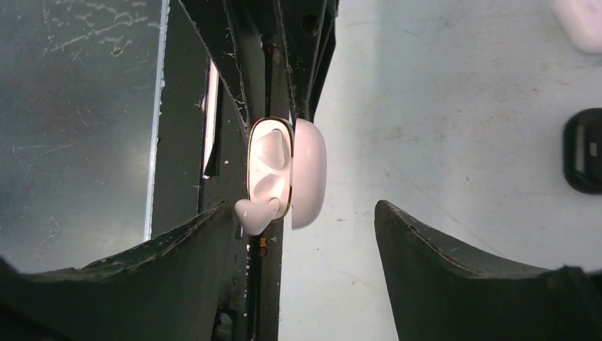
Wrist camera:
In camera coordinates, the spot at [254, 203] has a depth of 14.6 centimeters.
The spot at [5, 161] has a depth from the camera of 40.2 centimeters.
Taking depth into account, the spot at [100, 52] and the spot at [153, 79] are 9.1 centimeters apart.
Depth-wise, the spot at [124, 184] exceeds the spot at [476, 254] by 27.1 centimeters.
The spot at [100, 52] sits 37.4 centimeters from the camera.
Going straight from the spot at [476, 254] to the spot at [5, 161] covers 54.8 centimeters.
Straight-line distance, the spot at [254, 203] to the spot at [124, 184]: 27.7 centimeters.
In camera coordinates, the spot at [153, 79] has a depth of 35.1 centimeters.
